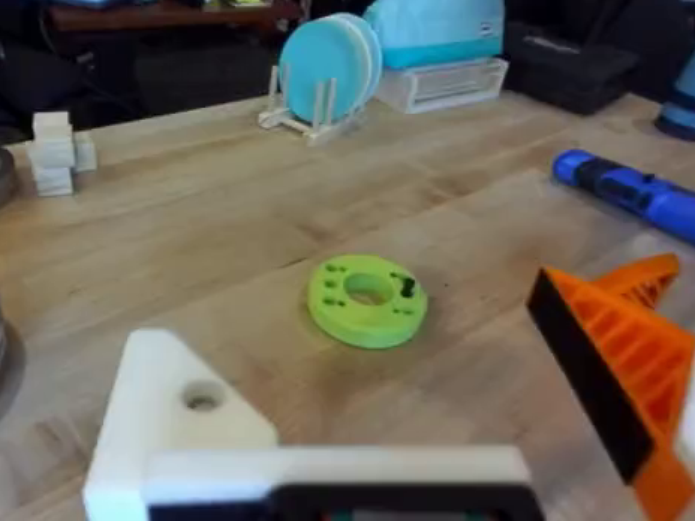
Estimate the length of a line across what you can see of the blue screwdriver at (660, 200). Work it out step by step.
Real span ≈ 4.5 cm
Opposite edges: (651, 225), (668, 182)
Span in the image = √((668 - 651)² + (225 - 182)²) = 46 px
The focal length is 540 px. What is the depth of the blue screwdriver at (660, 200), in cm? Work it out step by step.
Depth = focal length × real span / span in the image = 540 × 4.5 / 46 = 52.8 cm
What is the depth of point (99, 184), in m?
0.544
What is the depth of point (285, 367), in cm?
37.4
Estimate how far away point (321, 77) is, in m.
0.652
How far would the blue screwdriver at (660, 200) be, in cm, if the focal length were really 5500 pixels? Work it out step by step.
Depth = focal length × real span / span in the image = 5500 × 4.5 / 46 = 538.0 cm
